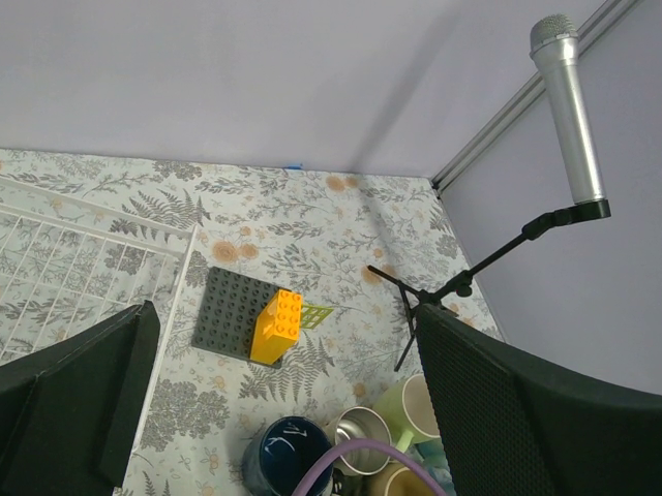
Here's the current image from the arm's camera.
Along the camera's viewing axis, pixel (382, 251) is 33.0 inches out.
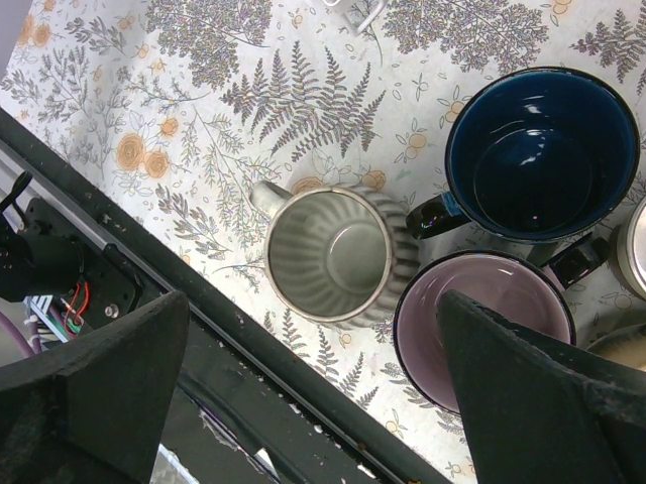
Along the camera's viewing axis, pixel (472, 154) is 11.2 inches out.
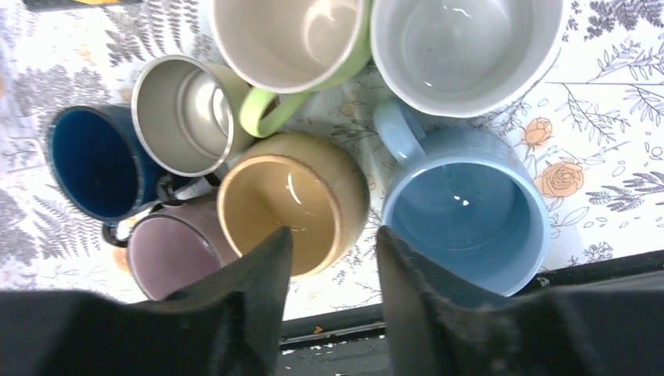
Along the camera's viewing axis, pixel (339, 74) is 7.0 inches out.
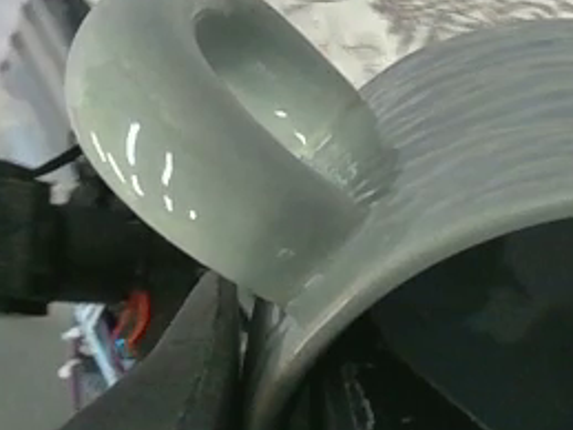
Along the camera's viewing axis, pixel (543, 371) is 6.5 inches out.
